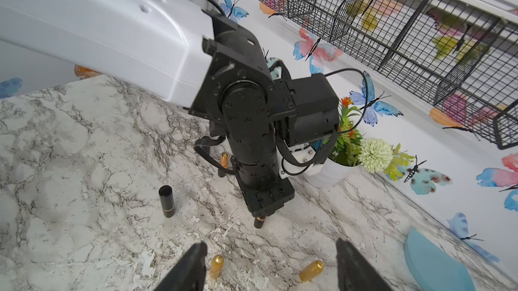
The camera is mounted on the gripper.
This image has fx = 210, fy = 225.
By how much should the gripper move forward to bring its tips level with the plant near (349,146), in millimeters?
about 315 millimeters

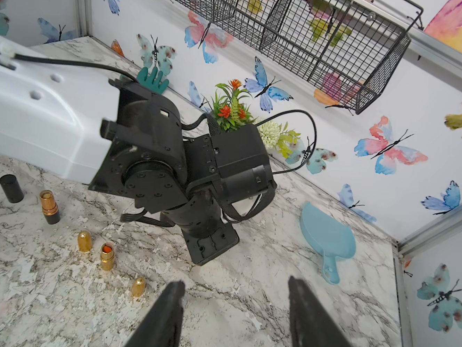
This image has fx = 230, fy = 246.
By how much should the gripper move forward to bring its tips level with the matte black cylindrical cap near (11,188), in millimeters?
about 238 millimeters

